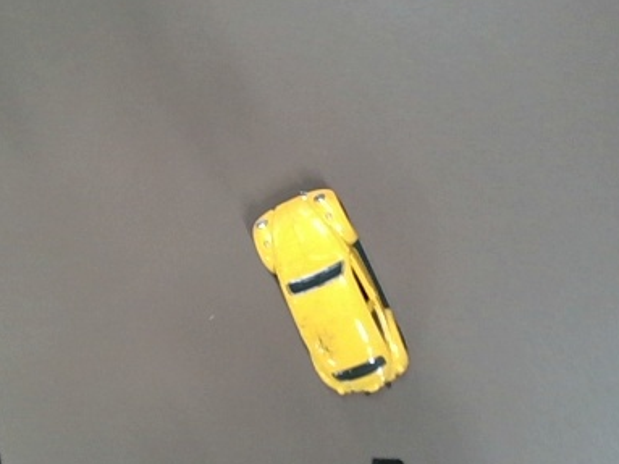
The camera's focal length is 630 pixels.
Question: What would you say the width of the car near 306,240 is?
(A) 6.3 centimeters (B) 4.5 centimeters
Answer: B

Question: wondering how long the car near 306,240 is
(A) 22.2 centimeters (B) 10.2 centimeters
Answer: B

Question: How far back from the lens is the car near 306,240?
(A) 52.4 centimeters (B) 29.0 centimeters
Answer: B

